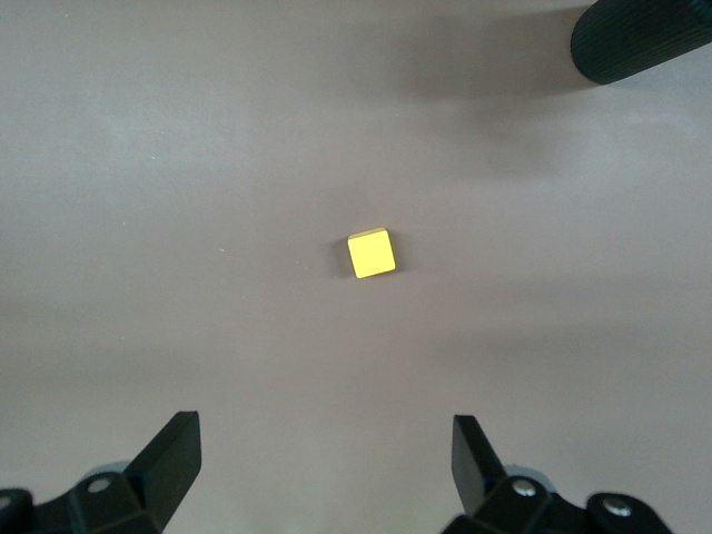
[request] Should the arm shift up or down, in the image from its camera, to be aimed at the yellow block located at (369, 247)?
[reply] up
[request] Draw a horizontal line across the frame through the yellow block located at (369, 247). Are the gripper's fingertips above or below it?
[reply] below
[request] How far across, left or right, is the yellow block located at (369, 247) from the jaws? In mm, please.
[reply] 28 millimetres right
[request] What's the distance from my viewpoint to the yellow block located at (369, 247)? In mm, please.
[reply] roughly 523 millimetres
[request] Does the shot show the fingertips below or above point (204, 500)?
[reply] above
